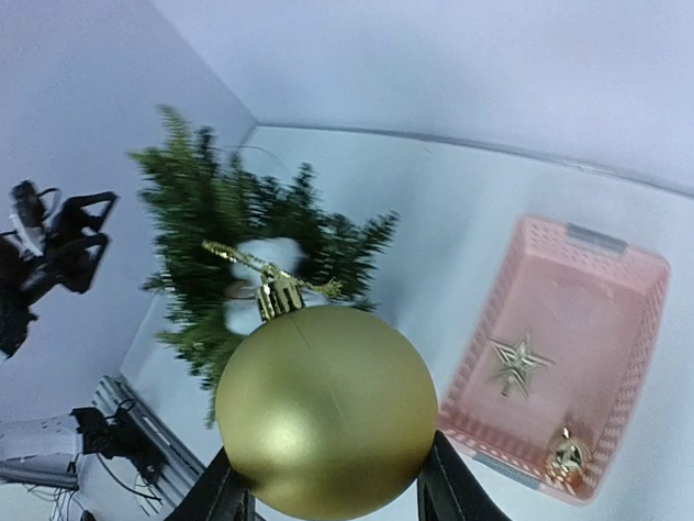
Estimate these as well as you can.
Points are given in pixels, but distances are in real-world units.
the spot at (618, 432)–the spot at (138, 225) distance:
90 cm
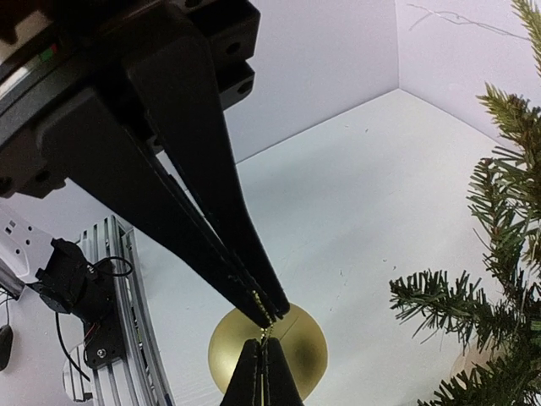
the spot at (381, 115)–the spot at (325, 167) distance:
21 cm
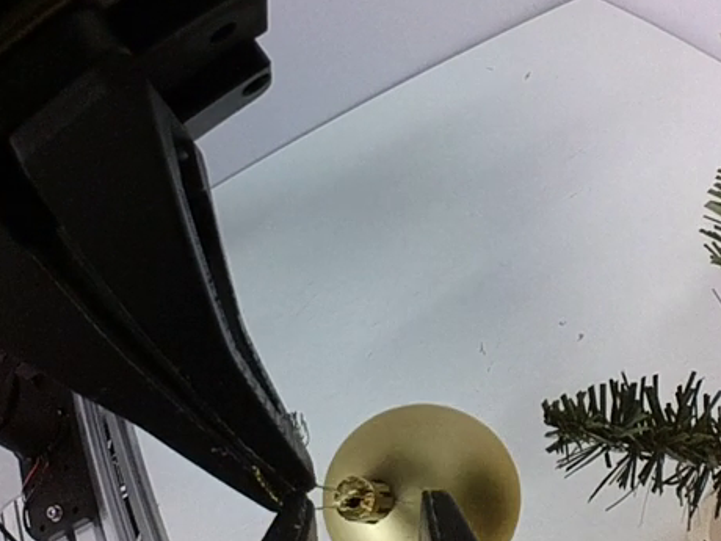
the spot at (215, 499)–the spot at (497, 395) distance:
22 cm
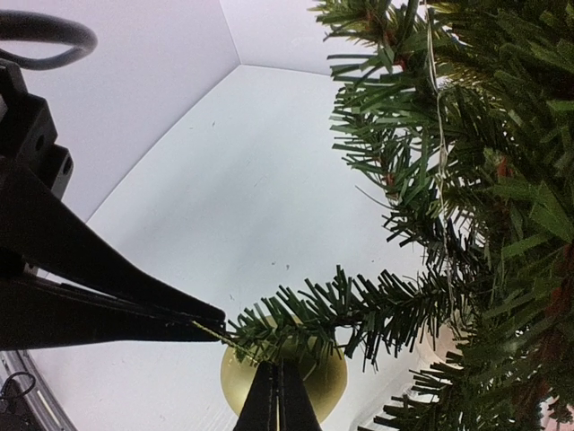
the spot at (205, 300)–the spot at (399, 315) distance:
28 cm
